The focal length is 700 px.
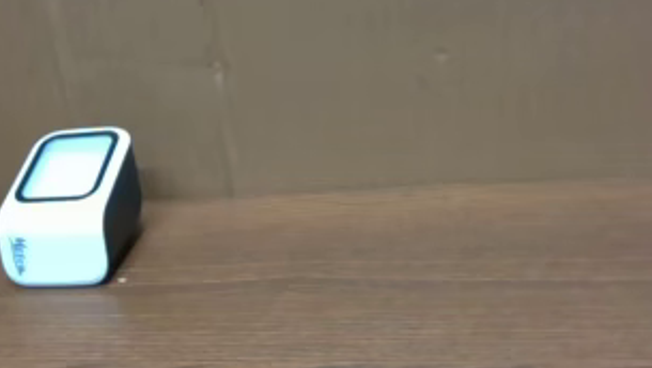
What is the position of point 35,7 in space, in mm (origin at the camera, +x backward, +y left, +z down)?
(-611, 262, -159)

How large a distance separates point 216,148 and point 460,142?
0.717 feet

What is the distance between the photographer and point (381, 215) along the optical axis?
585 mm

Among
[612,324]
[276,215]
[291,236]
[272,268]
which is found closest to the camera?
[612,324]

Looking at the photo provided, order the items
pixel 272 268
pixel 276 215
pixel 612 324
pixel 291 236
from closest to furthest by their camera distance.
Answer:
pixel 612 324
pixel 272 268
pixel 291 236
pixel 276 215

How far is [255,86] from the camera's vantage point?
61.5 cm

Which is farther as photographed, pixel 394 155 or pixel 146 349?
pixel 394 155

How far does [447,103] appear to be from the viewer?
600 mm

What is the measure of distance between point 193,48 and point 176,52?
17 millimetres

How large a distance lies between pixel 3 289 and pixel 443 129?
387 mm

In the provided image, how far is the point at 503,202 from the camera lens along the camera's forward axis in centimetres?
58.9

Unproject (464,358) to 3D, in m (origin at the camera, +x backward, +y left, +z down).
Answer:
(-0.405, -0.080, 0.101)

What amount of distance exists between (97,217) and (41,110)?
0.201m

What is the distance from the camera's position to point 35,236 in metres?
0.507

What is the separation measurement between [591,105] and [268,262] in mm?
291

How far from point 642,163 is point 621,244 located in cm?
12.3

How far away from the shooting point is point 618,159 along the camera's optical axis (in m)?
0.600

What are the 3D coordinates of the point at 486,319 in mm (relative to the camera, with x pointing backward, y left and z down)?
(-437, -99, 85)

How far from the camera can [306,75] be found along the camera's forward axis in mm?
605

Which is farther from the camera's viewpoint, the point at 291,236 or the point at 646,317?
the point at 291,236

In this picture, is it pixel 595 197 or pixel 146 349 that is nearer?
pixel 146 349

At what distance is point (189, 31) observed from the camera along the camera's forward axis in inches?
23.68

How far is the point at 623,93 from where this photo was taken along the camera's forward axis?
0.579 meters
